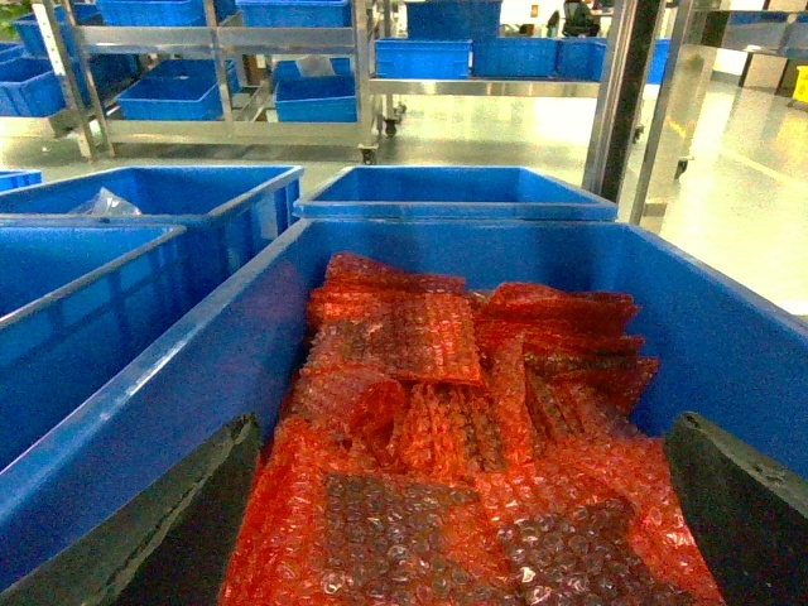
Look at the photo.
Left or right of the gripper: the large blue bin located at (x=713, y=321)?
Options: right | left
right

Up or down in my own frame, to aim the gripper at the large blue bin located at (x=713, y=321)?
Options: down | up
down

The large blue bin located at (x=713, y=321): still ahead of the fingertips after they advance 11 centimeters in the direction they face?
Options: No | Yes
Yes

